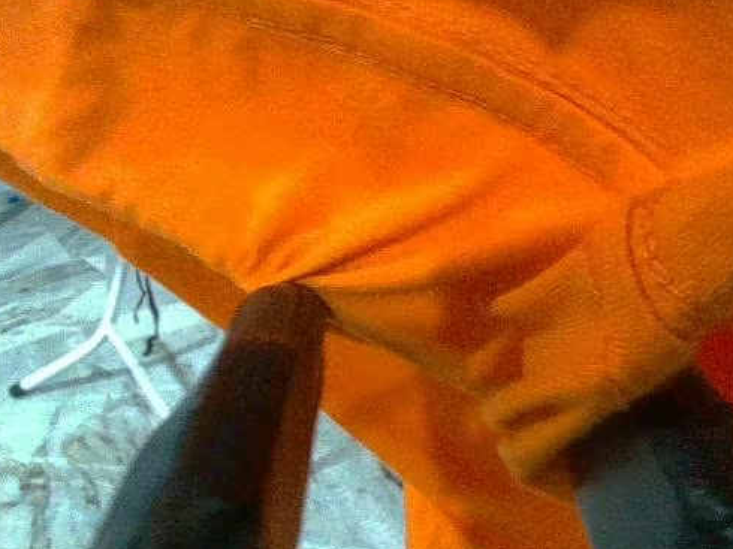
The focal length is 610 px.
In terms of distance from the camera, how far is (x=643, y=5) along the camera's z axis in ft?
0.219

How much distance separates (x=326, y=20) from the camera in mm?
83

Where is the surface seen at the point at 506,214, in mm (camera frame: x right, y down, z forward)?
(18, -7, 76)

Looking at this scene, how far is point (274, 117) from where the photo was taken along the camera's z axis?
0.315 ft

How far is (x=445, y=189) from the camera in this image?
0.077m

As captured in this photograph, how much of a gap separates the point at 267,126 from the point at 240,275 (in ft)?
0.079

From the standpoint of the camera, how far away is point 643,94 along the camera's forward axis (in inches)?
2.60

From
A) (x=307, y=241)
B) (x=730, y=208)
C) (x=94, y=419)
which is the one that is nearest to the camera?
(x=730, y=208)

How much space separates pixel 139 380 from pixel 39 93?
1020mm

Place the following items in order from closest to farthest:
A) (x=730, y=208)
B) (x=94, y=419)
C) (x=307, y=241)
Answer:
(x=730, y=208)
(x=307, y=241)
(x=94, y=419)

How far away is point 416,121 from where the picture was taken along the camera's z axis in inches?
3.29

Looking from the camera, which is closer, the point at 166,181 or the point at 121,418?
the point at 166,181

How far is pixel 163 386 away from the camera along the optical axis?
116.6 cm

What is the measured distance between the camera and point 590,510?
70mm

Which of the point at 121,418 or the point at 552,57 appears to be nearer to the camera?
the point at 552,57

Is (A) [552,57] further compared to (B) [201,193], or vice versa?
(B) [201,193]

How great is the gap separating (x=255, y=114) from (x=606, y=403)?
2.65 inches

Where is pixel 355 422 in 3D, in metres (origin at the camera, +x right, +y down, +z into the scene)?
(-0.002, 0.029, 0.121)

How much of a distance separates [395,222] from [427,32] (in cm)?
2.5

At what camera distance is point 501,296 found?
0.253 ft

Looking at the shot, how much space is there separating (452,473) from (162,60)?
0.093m

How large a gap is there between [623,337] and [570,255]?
0.012 m

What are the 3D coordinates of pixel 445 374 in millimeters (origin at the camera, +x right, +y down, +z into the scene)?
(11, 14, 84)
